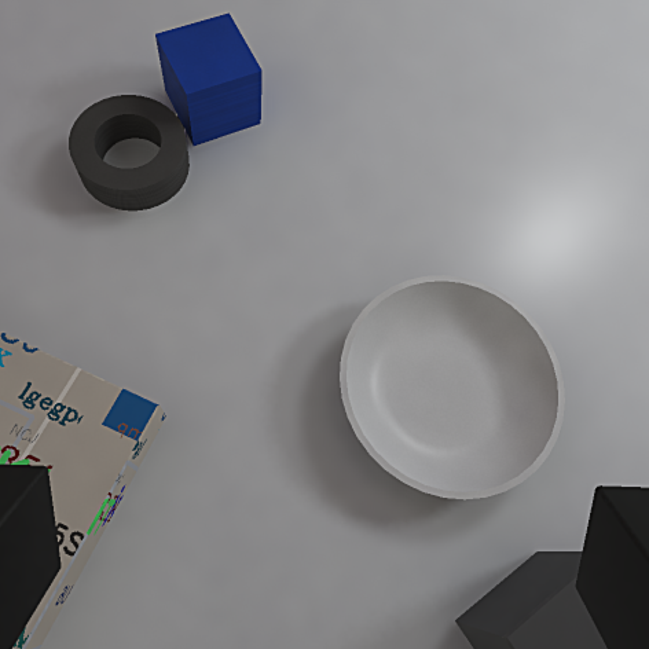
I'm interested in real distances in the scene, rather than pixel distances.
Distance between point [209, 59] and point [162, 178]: 6 centimetres
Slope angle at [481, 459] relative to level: 33 degrees
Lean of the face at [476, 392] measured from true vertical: 90 degrees
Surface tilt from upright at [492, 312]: 43 degrees
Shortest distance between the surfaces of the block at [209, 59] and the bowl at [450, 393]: 12 centimetres
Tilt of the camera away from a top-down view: 22 degrees
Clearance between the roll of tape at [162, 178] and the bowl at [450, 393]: 11 centimetres
